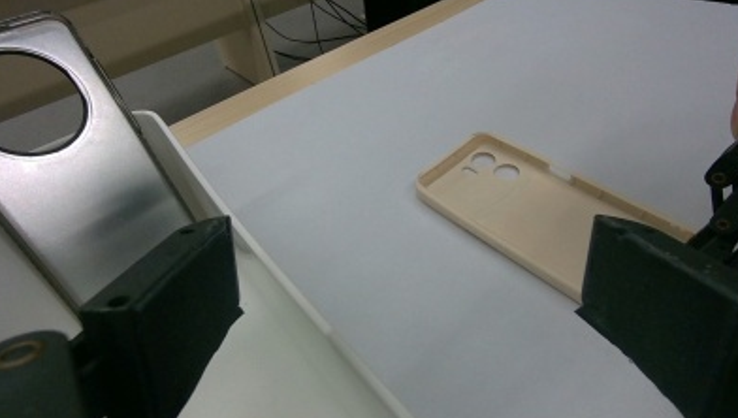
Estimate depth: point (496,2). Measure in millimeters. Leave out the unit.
535
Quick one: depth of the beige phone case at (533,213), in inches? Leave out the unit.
10.5
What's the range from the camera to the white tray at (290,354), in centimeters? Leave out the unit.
21.7
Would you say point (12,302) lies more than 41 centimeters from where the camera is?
No
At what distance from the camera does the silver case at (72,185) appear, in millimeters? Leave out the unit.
221
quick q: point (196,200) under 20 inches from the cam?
Yes
